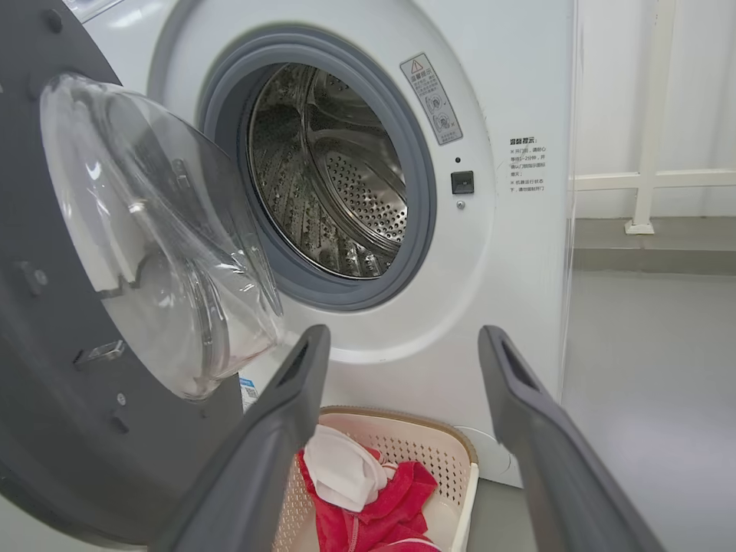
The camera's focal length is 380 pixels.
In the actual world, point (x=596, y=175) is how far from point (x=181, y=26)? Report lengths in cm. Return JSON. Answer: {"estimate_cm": 102.1}
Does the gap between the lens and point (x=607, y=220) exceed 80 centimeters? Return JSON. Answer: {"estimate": true}
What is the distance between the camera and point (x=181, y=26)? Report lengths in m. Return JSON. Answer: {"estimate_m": 0.414}
